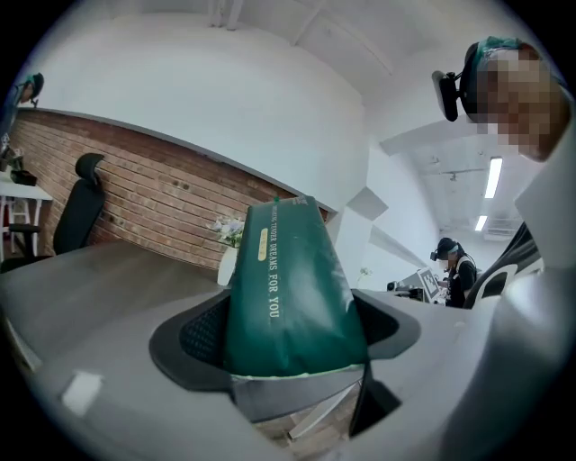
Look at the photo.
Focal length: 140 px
1. Any idea how far the spot at pixel (x=346, y=228) is from the spot at pixel (x=193, y=192) (centimeters)?
108.1
2. Judging from the image, how far is the spot at pixel (x=289, y=242) from the spot at pixel (x=292, y=339) (centimeters)?
6.4
3. Please identify which of the spot at pixel (x=388, y=254) and the spot at pixel (x=346, y=228) is nearest the camera.
spot at pixel (x=346, y=228)
4. quick q: the spot at pixel (x=193, y=192) under 140 centimetres from the cam? Return a boolean.
True
5. Can you tell me which is farther away, the spot at pixel (x=292, y=339) or the spot at pixel (x=310, y=116)?
spot at pixel (x=310, y=116)
